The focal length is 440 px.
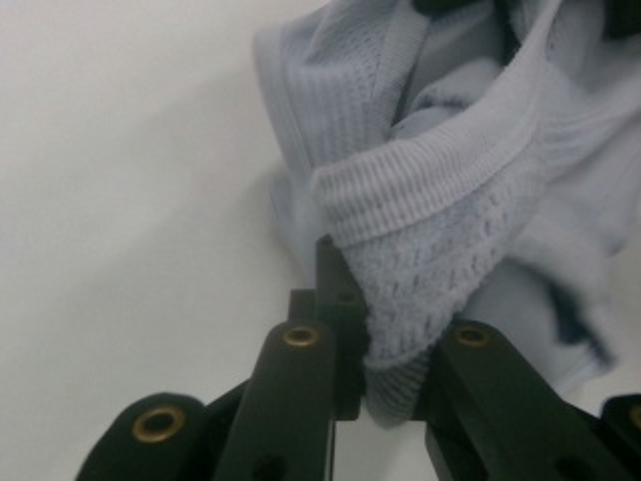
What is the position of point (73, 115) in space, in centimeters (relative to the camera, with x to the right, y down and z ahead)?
(-13.0, -6.6, 22.6)

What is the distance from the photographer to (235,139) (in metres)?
0.245

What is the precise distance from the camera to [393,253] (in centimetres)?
8.3

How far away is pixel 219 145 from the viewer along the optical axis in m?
0.239

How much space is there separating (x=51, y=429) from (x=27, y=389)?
18mm

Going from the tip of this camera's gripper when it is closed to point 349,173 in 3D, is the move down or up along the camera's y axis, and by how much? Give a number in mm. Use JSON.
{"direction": "up", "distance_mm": 20}

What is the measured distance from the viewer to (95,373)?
16.5cm

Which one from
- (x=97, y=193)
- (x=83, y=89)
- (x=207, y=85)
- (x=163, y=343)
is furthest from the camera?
(x=207, y=85)

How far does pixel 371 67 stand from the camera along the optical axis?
13.8cm

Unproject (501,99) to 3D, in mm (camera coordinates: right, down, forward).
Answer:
(36, -28, 87)

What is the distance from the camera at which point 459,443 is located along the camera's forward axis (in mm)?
68

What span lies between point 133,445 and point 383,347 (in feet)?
0.143

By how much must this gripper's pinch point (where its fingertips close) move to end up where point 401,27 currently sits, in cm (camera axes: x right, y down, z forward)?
(1.6, -7.4, 2.1)

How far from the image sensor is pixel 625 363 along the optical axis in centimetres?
23.1

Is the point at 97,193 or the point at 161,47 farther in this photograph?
the point at 161,47

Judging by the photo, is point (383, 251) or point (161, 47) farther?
point (161, 47)

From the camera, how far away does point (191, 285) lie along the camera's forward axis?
0.633ft

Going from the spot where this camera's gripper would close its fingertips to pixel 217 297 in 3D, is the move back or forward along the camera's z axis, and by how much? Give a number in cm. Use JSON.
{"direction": "forward", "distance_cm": 7.9}

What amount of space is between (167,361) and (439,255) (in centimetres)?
13.2

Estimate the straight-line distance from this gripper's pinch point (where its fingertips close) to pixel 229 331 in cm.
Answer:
9.3

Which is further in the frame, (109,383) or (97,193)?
(97,193)

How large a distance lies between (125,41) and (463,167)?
0.846ft

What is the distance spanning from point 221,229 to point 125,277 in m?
0.049

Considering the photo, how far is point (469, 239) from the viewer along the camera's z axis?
8.3cm

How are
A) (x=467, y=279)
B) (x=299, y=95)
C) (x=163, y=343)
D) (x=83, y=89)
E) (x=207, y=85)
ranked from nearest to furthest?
(x=467, y=279) → (x=299, y=95) → (x=163, y=343) → (x=83, y=89) → (x=207, y=85)

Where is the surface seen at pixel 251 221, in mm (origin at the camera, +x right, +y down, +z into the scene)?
(-35, -10, 218)

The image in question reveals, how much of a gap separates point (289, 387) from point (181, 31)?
0.286m
